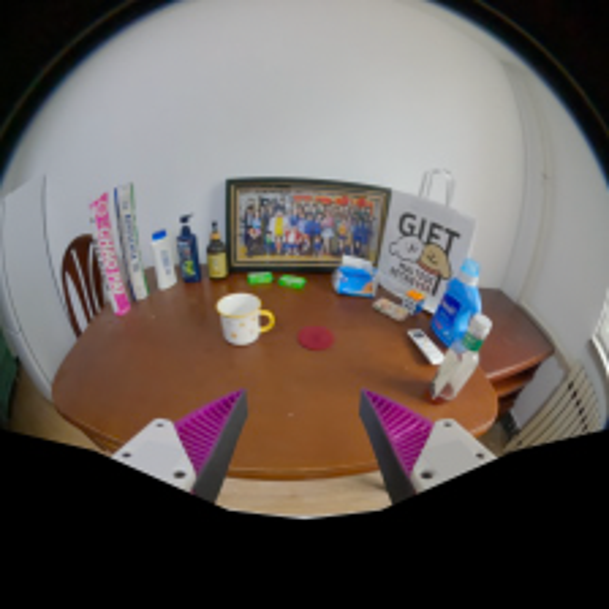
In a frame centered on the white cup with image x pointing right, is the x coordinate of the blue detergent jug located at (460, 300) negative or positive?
positive
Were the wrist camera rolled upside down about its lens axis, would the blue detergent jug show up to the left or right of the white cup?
left
